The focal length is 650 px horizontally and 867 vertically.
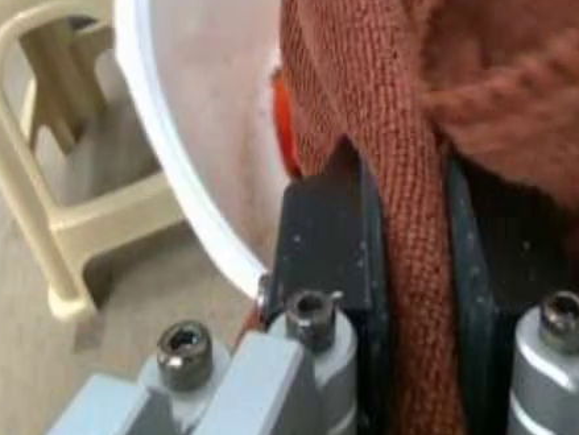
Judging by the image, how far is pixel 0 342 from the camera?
1.076m

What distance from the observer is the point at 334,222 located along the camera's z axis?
0.344 feet

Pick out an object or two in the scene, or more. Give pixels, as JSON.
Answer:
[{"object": "container", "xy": [194, 15]}]

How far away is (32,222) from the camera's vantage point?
94.4cm

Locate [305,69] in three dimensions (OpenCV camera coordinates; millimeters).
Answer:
(4, -24, 141)

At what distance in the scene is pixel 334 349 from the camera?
8.7 cm

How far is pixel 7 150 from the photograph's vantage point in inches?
34.77

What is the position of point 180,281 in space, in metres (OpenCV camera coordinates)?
(-0.163, 0.073, 1.006)

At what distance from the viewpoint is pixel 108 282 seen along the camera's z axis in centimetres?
106.0

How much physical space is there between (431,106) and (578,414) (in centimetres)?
4.7

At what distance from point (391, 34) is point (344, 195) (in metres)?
0.026

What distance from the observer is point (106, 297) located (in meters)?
1.045

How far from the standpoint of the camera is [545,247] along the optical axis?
0.315 feet
